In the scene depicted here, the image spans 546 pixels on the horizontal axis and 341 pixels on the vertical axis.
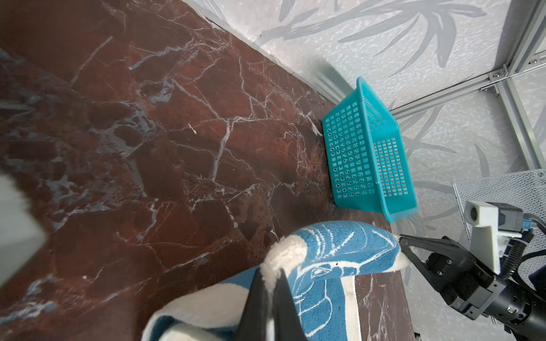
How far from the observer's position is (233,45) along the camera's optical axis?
0.285m

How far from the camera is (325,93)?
501 mm

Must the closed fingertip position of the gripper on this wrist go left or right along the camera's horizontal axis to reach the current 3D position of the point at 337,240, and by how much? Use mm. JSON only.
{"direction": "right", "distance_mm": 50}

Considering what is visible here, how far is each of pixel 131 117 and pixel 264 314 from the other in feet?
0.605

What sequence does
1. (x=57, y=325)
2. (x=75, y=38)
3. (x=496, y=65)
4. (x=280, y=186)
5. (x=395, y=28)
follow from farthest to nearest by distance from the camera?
1. (x=496, y=65)
2. (x=395, y=28)
3. (x=280, y=186)
4. (x=75, y=38)
5. (x=57, y=325)

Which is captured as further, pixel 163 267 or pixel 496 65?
pixel 496 65

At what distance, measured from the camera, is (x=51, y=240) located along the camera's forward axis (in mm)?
123

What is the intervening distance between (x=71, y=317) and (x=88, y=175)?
0.088 m

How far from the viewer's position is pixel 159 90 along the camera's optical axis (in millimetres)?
193

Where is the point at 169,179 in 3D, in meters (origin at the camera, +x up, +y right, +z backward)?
(-0.008, -0.097, -0.183)

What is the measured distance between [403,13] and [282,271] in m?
0.468

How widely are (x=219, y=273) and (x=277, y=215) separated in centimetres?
10.9

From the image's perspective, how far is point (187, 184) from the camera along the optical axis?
0.194 meters

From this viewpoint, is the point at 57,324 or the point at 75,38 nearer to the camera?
the point at 57,324

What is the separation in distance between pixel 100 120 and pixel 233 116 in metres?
0.138

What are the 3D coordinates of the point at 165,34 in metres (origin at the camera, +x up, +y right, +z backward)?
(0.139, -0.117, -0.210)

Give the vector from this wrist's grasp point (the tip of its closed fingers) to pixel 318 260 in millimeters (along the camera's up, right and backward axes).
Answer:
(-4, 31, -29)

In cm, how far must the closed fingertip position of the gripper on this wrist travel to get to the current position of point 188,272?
12.0

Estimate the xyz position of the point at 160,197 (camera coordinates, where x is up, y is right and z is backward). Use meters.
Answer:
(-0.024, -0.101, -0.174)

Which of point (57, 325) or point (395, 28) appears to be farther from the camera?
point (395, 28)

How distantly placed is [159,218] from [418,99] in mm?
838

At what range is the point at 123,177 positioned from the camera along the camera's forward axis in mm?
158

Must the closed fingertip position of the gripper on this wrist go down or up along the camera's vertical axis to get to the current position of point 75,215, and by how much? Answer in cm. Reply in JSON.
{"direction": "up", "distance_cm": 2.1}

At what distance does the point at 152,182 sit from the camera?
172 millimetres

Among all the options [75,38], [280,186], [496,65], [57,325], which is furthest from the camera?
[496,65]

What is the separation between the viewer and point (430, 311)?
2.108 feet

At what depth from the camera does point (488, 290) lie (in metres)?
0.244
